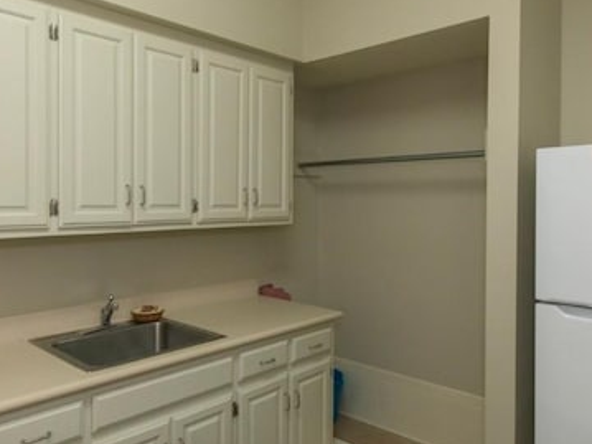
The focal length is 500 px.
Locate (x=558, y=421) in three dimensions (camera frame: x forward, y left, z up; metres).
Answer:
(1.85, -0.94, -0.72)

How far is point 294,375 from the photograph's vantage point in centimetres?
243

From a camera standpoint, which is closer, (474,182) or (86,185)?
(86,185)

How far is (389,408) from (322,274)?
3.36 ft

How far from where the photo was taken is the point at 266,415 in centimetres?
230

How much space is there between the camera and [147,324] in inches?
94.1

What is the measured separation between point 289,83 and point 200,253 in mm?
1107

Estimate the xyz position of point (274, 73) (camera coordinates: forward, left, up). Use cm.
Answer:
(274, 12, 83)

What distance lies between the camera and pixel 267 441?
2.31 m

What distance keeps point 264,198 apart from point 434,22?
1.22 metres

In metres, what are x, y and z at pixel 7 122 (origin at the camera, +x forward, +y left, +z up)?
(1.75, 1.05, 0.36)

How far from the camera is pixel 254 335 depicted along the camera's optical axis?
7.28 feet

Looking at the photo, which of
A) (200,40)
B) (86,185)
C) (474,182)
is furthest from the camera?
(474,182)

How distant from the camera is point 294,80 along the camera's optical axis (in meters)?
3.13

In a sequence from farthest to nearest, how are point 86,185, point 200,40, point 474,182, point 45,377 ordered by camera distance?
point 474,182, point 200,40, point 86,185, point 45,377

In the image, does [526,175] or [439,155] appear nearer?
[526,175]

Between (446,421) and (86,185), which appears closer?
(86,185)

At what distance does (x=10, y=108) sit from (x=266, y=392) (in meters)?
1.59

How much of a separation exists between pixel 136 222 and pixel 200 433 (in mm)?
922

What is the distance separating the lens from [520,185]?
2.17m

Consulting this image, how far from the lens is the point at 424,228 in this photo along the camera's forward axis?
10.6 ft

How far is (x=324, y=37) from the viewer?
277 centimetres

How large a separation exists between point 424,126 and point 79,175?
214 cm
